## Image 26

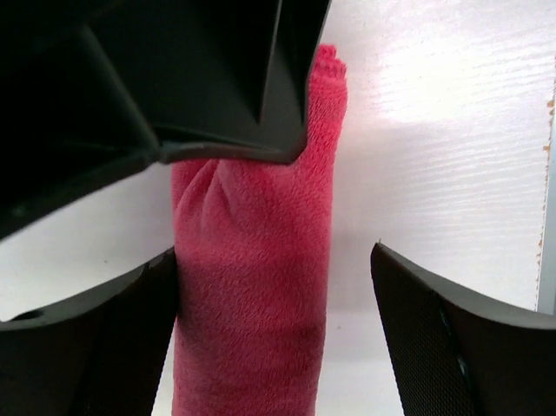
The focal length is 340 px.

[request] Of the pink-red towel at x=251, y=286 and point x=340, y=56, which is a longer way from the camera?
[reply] Point x=340, y=56.
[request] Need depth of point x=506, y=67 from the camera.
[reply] 13.8 cm.
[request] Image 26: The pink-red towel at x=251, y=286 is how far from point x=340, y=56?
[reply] 10.0 cm.
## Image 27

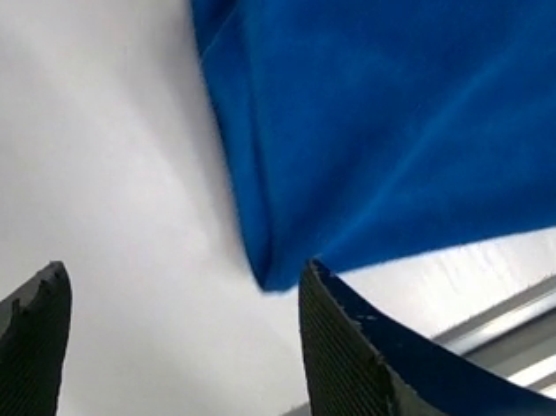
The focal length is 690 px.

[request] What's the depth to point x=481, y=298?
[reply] 31.0 cm.
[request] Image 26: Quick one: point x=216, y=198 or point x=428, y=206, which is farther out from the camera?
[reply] Point x=428, y=206.
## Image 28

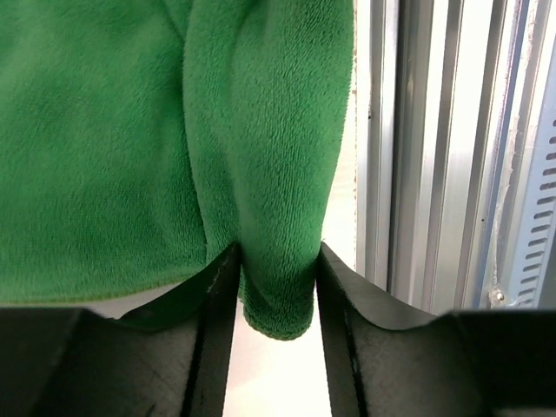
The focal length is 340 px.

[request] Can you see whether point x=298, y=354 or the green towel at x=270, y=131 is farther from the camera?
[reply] Point x=298, y=354.
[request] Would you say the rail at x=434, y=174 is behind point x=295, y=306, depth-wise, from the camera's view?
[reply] Yes.
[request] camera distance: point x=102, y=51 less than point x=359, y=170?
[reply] Yes.
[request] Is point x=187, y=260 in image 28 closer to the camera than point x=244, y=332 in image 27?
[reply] Yes.
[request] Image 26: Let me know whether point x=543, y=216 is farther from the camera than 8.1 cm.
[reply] Yes.
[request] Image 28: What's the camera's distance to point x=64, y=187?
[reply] 12.9 cm.
